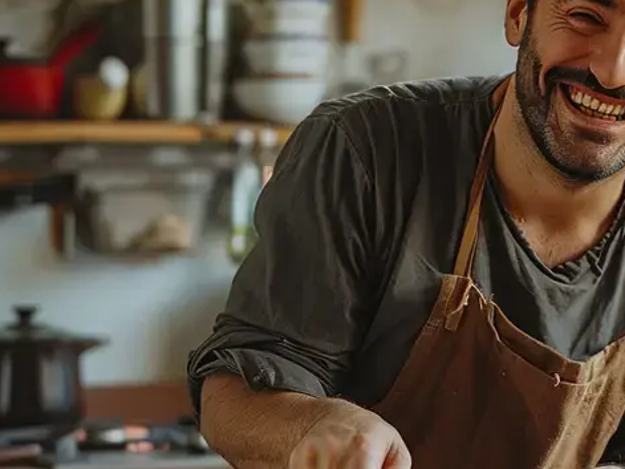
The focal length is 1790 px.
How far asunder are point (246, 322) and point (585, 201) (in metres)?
0.45

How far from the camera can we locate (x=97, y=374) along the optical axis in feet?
13.3

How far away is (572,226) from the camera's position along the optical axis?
2.21 m

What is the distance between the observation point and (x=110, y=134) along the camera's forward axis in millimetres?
3810

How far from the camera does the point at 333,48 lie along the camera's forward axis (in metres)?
4.16

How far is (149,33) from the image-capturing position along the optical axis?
3863mm

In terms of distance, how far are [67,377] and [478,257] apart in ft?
5.47

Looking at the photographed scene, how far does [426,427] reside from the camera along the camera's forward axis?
2.21 m

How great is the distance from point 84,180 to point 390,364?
6.29 ft

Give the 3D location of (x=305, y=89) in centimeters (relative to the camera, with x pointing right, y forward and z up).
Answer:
(-1, 388, 31)

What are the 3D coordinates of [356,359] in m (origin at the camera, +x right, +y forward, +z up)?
(0.05, 2.19, -0.15)

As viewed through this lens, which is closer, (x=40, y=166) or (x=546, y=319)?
(x=546, y=319)

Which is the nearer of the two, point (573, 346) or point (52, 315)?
point (573, 346)

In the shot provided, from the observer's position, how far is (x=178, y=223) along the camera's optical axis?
3.96 m

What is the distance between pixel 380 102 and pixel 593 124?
0.30m

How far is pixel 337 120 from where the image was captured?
2.16 m

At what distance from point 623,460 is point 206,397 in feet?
1.77

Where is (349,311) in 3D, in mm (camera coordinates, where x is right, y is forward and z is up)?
(44, 2108, -90)

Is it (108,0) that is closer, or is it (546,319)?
(546,319)

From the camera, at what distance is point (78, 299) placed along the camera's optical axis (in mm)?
4048

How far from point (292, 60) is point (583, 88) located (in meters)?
1.90
